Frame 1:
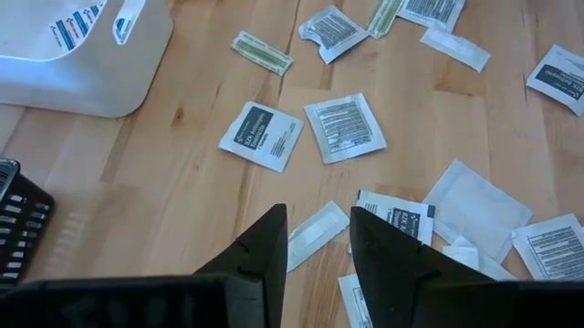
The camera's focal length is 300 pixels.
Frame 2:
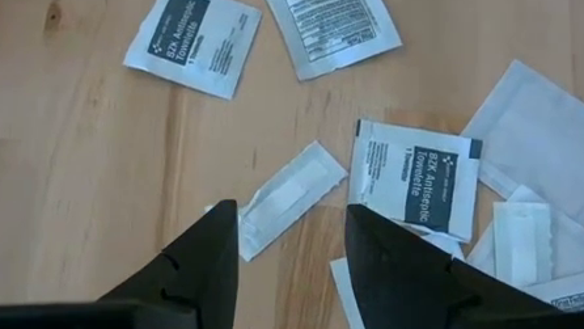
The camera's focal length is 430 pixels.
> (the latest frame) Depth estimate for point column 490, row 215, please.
19.6 centimeters
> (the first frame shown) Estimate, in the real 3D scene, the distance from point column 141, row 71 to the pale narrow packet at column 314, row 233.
19.7 centimeters
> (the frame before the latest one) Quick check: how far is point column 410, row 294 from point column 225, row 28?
29.3 centimeters
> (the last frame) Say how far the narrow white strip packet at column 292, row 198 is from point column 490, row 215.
8.8 centimeters
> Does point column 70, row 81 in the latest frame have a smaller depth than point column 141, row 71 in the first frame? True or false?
true
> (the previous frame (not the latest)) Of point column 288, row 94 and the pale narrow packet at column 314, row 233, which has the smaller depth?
the pale narrow packet at column 314, row 233
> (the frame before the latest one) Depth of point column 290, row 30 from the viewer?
28.4 centimeters
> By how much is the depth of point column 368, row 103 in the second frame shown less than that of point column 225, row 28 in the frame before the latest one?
8.6 centimeters
